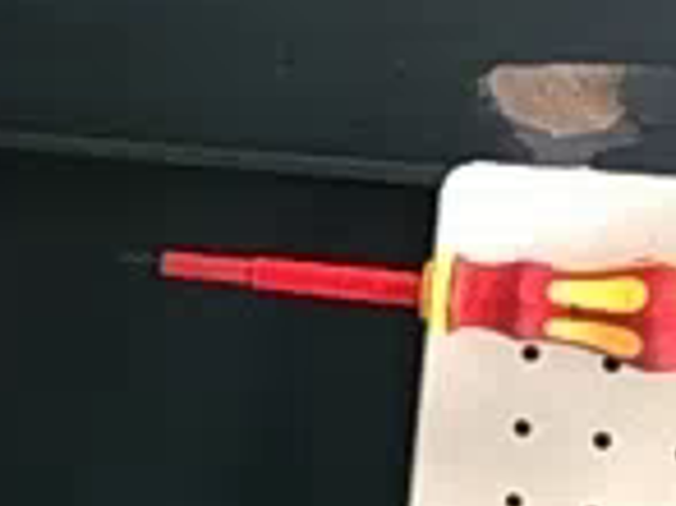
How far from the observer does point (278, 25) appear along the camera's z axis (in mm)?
434

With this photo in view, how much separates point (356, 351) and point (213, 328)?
0.225ft

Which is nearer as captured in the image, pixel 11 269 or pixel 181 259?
pixel 181 259

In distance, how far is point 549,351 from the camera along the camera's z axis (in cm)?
38.0

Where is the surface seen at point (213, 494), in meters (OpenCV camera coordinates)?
(-0.060, 0.115, 0.469)

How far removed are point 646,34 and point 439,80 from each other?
0.265 ft

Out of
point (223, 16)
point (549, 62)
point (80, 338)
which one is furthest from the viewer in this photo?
point (80, 338)

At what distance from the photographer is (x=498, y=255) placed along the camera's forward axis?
38.3cm

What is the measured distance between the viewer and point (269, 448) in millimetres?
459

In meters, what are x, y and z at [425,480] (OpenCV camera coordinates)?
(0.034, 0.090, 0.396)

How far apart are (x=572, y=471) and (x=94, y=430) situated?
0.762ft

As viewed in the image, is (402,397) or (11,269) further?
(11,269)

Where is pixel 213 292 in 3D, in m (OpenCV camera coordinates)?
(-0.058, 0.018, 0.459)

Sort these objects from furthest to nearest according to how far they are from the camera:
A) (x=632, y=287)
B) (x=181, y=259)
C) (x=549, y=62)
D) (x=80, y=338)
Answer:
1. (x=80, y=338)
2. (x=549, y=62)
3. (x=181, y=259)
4. (x=632, y=287)

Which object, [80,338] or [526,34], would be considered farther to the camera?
[80,338]

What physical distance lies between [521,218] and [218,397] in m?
0.170

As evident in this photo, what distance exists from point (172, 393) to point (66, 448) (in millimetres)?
68

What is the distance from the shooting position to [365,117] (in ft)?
1.398

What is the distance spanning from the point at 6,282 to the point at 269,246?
14.1 cm

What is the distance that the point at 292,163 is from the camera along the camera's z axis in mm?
404

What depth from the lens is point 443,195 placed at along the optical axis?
1.270 ft

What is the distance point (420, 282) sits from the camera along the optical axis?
0.297 meters

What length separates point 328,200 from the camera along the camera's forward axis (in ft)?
1.443
